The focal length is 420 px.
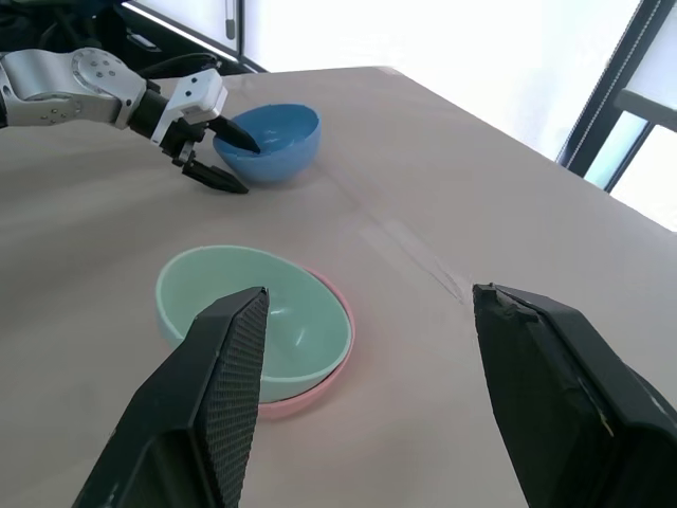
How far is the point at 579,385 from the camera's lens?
6.2 cm

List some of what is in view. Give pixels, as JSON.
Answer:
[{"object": "pink bowl", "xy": [300, 401]}]

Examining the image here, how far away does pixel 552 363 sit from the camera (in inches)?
2.60

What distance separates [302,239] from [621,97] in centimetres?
77.3

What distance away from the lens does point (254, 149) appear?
1.656ft

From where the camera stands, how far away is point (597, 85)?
0.840 meters

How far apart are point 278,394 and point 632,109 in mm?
925

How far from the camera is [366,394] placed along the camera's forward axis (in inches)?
12.37

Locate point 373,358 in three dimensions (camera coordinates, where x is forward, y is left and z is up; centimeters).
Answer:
(33.9, -3.3, -8.5)

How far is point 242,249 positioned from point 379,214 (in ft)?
0.737

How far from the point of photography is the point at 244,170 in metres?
0.482

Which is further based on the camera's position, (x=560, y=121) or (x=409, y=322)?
(x=560, y=121)

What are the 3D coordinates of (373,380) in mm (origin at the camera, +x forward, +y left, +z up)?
(324, -32, -99)

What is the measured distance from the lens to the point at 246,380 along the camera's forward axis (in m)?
0.081

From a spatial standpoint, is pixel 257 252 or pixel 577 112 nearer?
pixel 257 252

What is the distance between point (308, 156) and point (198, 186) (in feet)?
0.430

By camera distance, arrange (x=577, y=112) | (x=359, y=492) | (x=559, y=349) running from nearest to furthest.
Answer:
(x=559, y=349)
(x=359, y=492)
(x=577, y=112)

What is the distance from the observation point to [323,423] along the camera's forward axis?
0.292 metres
